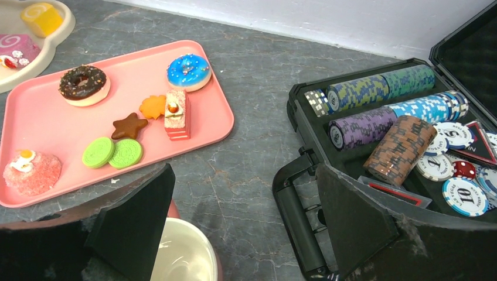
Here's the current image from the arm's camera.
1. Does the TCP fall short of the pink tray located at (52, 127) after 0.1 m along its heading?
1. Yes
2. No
1
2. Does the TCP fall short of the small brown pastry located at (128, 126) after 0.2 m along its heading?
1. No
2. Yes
1
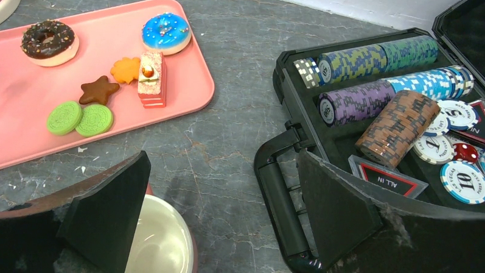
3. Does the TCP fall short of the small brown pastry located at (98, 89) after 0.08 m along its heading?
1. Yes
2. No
1
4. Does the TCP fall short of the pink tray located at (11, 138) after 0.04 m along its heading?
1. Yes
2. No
1
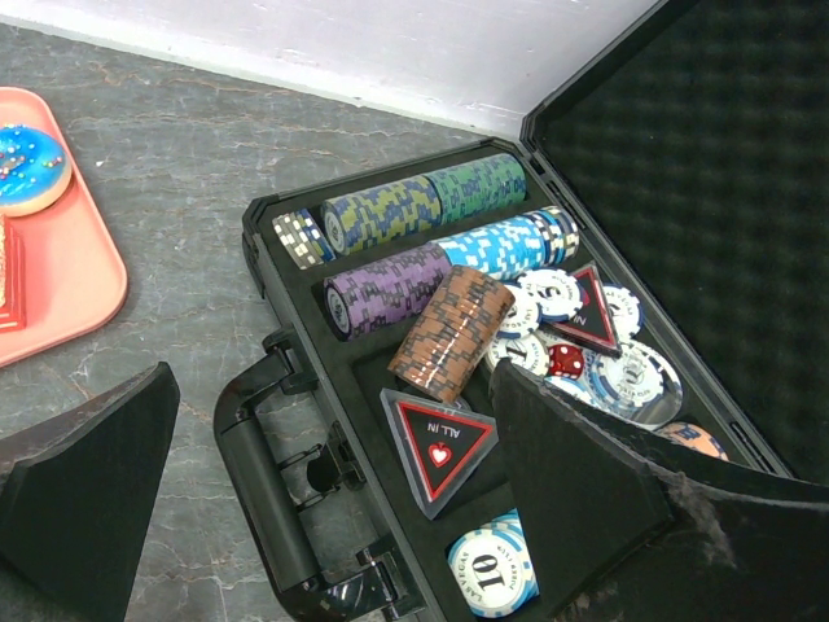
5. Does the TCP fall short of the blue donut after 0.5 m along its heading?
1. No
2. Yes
1
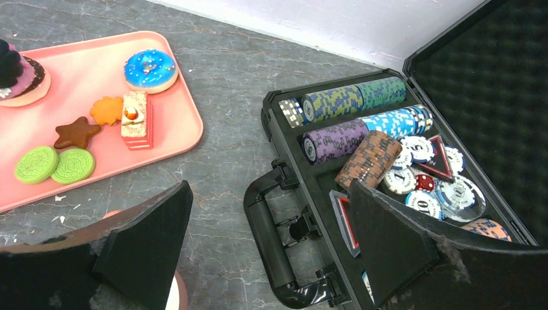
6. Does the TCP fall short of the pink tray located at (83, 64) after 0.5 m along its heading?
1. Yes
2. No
2
